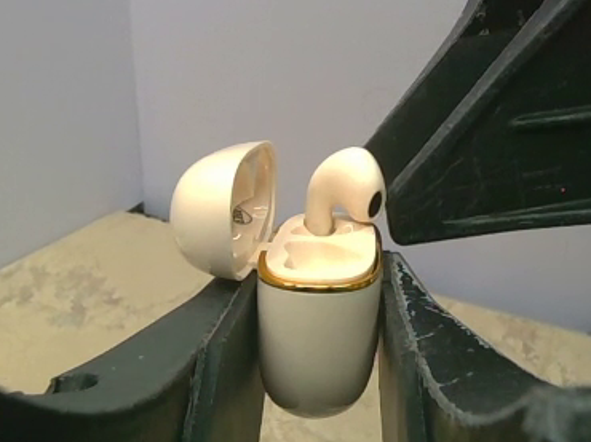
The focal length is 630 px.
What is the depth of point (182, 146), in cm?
88.3
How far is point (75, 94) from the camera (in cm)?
79.0
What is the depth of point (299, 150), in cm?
80.4
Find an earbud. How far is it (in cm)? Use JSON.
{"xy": [345, 179], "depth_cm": 13.5}
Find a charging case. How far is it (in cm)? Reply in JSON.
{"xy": [318, 283], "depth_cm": 10.5}
